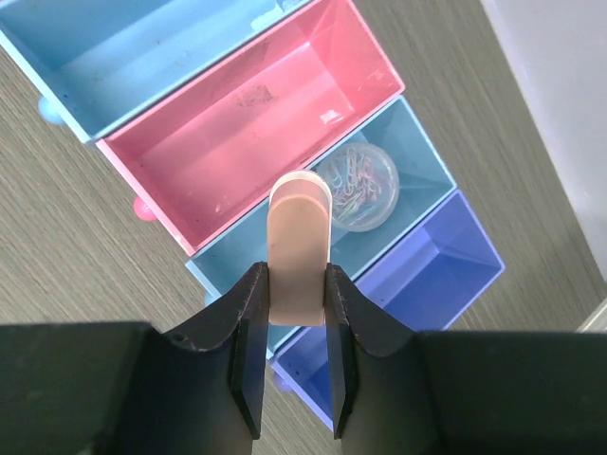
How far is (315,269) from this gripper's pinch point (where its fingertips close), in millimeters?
18

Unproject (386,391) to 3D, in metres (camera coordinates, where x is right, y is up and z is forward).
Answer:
(0.011, -0.023, 0.052)

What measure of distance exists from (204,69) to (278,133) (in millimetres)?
91

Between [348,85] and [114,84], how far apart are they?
0.165m

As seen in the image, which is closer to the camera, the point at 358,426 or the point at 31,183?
the point at 358,426

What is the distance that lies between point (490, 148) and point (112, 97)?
31.8 centimetres

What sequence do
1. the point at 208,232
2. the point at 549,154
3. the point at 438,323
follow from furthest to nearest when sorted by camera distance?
the point at 549,154
the point at 438,323
the point at 208,232

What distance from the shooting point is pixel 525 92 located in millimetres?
350

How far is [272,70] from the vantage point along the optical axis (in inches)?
10.89

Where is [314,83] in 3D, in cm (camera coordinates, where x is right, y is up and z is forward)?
(0.7, 11.1, 28.6)

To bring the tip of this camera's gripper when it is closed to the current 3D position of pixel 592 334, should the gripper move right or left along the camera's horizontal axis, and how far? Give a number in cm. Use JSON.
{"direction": "right", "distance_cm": 3.0}

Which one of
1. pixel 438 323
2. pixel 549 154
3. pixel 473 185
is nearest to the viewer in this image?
pixel 438 323

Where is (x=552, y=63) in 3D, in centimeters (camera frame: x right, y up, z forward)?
(21.6, 14.3, 32.1)

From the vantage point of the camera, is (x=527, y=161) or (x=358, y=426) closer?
(x=358, y=426)

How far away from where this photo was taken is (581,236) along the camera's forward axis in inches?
15.12

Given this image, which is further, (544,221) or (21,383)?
(544,221)

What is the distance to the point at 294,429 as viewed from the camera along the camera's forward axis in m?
0.302

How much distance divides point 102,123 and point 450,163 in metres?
0.280

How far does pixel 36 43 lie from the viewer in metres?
0.205

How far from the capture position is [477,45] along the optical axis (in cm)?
33.3

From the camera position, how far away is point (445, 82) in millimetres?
325

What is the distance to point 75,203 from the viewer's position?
0.247 metres

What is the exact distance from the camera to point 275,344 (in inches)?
8.58

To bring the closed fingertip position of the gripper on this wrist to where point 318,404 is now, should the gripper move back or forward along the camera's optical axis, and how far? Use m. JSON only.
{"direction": "forward", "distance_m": 0.079}

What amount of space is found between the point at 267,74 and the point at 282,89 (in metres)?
0.015

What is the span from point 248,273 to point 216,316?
0.136 ft

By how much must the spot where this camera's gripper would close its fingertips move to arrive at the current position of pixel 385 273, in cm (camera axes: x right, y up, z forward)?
(7.1, -2.1, 16.5)
